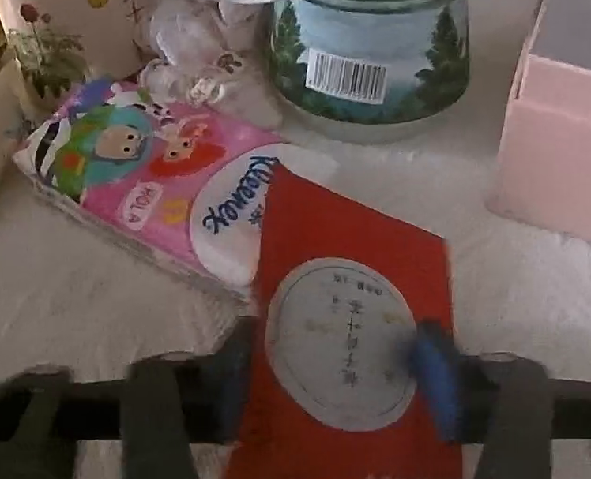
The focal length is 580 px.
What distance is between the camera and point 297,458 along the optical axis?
0.11 meters

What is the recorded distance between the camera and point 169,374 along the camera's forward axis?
0.290 feet

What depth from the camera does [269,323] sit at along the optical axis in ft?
0.38

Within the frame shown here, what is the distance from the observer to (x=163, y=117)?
8.07 inches

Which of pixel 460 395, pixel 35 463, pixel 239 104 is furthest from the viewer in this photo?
pixel 239 104

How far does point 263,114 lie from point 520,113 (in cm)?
10.5

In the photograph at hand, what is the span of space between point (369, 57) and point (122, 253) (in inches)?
4.33

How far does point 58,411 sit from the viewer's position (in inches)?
3.08

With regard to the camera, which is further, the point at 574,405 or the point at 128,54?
the point at 128,54

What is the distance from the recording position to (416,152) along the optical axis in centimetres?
22.7

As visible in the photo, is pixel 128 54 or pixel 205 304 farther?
pixel 128 54

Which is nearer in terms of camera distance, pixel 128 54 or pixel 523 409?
pixel 523 409

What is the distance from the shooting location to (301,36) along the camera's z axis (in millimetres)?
204

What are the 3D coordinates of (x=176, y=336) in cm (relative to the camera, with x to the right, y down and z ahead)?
(-3.7, 3.0, 18.0)

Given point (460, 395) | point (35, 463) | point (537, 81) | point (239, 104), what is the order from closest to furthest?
point (35, 463), point (460, 395), point (537, 81), point (239, 104)

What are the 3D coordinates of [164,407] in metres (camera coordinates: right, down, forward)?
(-0.018, 0.023, 0.078)

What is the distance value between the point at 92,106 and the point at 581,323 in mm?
189

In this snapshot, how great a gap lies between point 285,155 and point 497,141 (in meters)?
0.09

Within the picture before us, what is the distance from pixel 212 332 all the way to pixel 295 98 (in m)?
0.10

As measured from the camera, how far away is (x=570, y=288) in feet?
0.59

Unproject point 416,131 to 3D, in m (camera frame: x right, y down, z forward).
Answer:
(0.047, -0.042, 0.224)

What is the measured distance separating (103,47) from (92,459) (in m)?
0.16

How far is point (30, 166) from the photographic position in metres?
0.20
